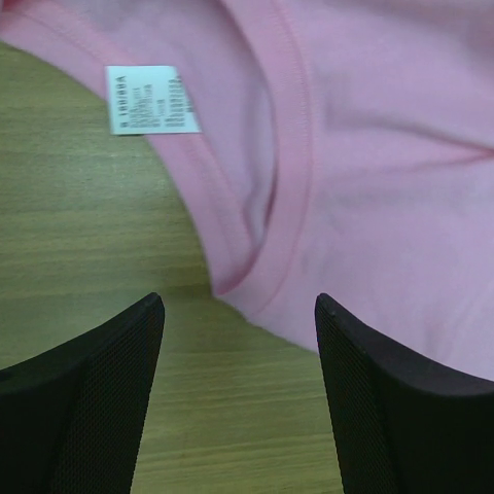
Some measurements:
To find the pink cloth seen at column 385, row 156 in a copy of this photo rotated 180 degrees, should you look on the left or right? left
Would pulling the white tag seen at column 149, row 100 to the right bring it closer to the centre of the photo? yes
